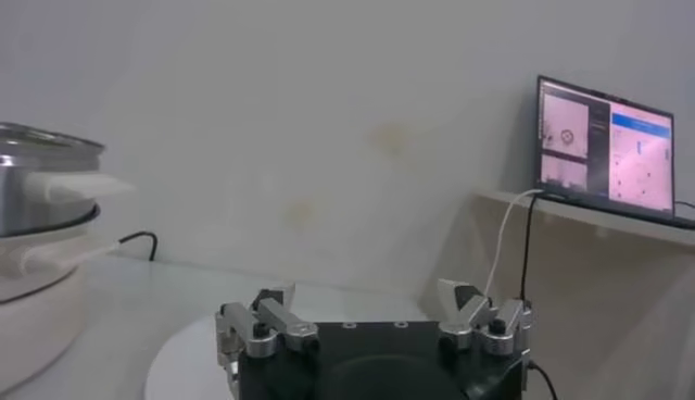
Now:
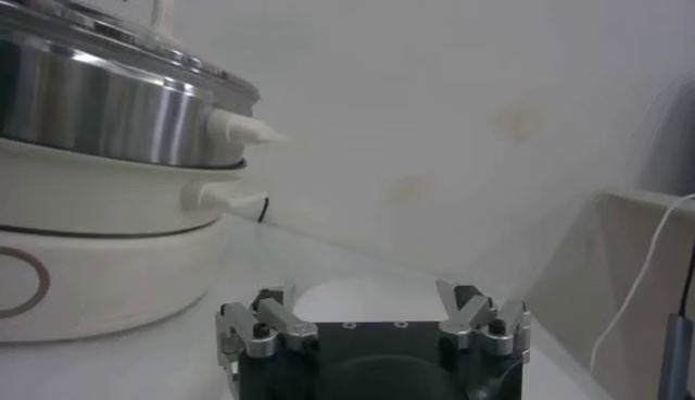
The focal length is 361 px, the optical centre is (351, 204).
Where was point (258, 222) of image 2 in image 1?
[149, 260]
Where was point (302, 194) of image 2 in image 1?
[193, 226]
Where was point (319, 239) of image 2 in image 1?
[217, 269]
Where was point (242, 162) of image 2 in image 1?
[93, 214]
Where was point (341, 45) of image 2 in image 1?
[214, 78]
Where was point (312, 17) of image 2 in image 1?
[181, 53]
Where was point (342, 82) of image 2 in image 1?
[220, 113]
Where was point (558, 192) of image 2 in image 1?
[436, 198]
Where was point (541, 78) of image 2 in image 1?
[406, 98]
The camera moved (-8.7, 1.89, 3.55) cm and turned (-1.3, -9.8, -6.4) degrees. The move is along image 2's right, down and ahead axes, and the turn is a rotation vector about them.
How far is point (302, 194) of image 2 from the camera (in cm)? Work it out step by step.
Match in image 1: (193, 226)
Lens distortion: small
Without the rotation = (193, 226) rotated by (1.3, 9.8, 6.4) degrees = (261, 203)
Parallax in x = 261 - 302 = -41 px
Pixels from centre = 261 - 351 = -90 px
Depth = (focal length * move right - pixels from centre * move ahead) / parallax = (361 * (-8.7) - (-90) * 3.55) / (-41) = (-3140.7 - (-319.5)) / (-41) = -2821.2 / (-41) = 68.8 cm
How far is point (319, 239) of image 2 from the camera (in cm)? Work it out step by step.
Match in image 1: (217, 269)
Lens distortion: small
Without the rotation = (217, 269) rotated by (1.3, 9.8, 6.4) degrees = (278, 246)
Parallax in x = 278 - 319 = -41 px
Pixels from centre = 278 - 351 = -73 px
Depth = (focal length * move right - pixels from centre * move ahead) / parallax = (361 * (-8.7) - (-73) * 3.55) / (-41) = (-3140.7 - (-259.15)) / (-41) = -2881.55 / (-41) = 70.3 cm
